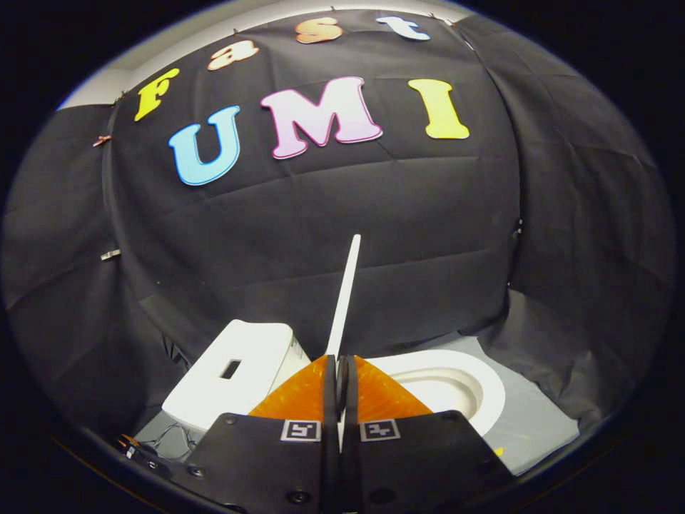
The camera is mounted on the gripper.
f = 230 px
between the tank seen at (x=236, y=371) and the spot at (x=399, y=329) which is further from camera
spot at (x=399, y=329)
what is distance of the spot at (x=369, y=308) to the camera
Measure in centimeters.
95.3
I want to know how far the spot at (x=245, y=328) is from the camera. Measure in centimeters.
59.9
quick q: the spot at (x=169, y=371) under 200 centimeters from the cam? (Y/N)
Y
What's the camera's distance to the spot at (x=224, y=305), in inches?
37.6
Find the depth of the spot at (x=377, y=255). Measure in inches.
33.3
